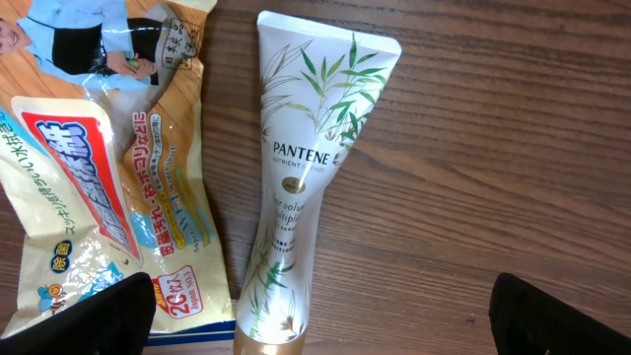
**Calculate the gripper-frame translation, excluding approach, that aligns the gripper with the tube.**
right by 6mm / up by 53mm

**Calculate the gripper-frame translation, excluding approach, that aligns the gripper with the packet seen at (102, 68).**
left by 94mm / up by 54mm

**How far in front of the end effector tip, along its axis, is the tube?**
approx. 102mm

